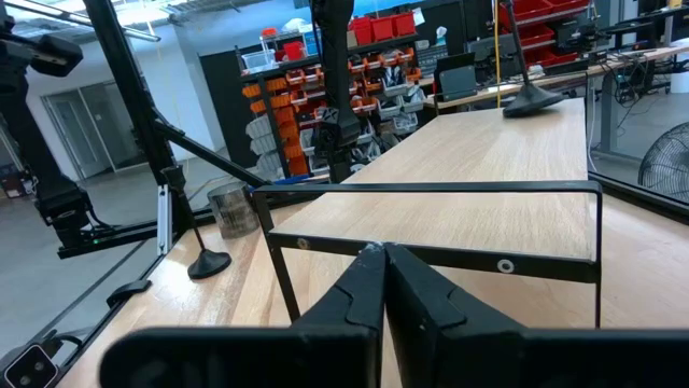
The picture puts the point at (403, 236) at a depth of 22.0 cm.
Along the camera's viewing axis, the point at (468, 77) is 220.4 cm out.
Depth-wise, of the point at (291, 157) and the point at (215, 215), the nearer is the point at (215, 215).
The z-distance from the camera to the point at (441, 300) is 6.7 cm.
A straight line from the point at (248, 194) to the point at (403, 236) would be 55.3 cm long.
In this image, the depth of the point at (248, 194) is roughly 71.7 cm.
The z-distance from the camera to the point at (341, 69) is 67.3 cm.
